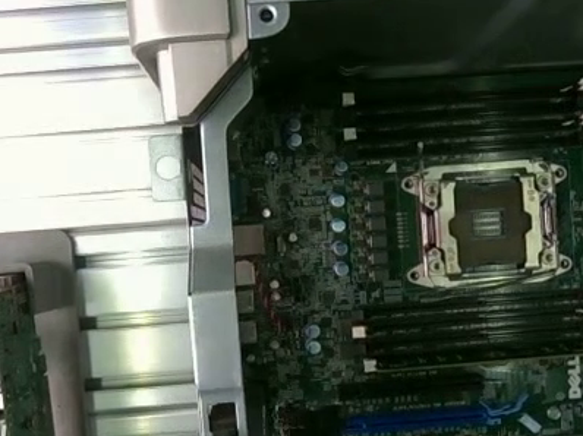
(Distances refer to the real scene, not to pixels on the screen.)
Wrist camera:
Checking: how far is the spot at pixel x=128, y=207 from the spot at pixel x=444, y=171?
19.8 cm
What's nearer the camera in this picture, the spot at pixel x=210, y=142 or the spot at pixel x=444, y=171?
the spot at pixel x=210, y=142
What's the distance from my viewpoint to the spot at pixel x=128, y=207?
36.7 cm
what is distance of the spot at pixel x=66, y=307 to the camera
36.0 cm
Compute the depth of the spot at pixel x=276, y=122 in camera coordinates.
35.4 cm
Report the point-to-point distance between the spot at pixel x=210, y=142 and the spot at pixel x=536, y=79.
23.4 cm
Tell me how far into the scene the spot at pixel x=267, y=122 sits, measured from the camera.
35.4 cm
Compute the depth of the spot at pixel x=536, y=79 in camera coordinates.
35.9 cm
